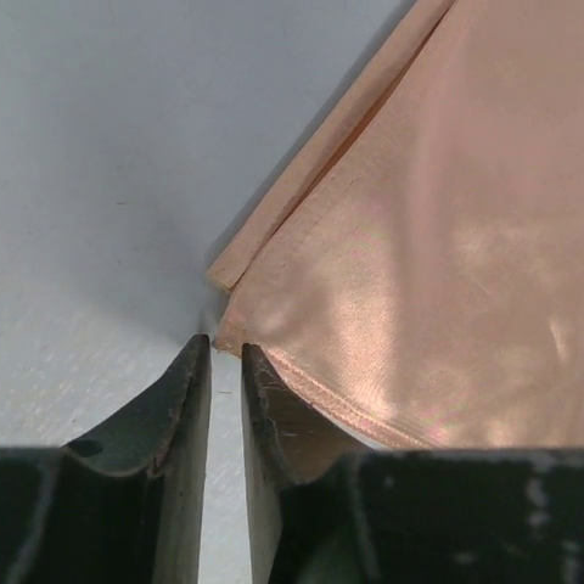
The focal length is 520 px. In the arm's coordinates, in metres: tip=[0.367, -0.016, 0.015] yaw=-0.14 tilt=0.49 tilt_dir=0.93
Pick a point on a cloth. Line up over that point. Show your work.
Cloth: pixel (477, 267)
Going straight down, the gripper lands at: (216, 345)
Gap right in the image ≈ 0.084 m
Gap up in the image ≈ 0.016 m
Image right, in the arm's axes = (cos(yaw), sin(yaw)) = (cos(-0.14), sin(-0.14)) = (0.990, -0.140)
Image up, in the arm's axes = (-sin(yaw), cos(yaw)) = (0.140, 0.990)
Move = gap right · image right + gap up · image up = 0.084 · (0.990, -0.140) + 0.016 · (0.140, 0.990) = (0.085, 0.004) m
Goal = tip + move = (0.367, -0.016) + (0.085, 0.004) = (0.452, -0.012) m
Distance to move = √(0.085² + 0.004²) = 0.085 m
Lined up already (within 0.02 m)? 0.085 ≥ 0.02, so no
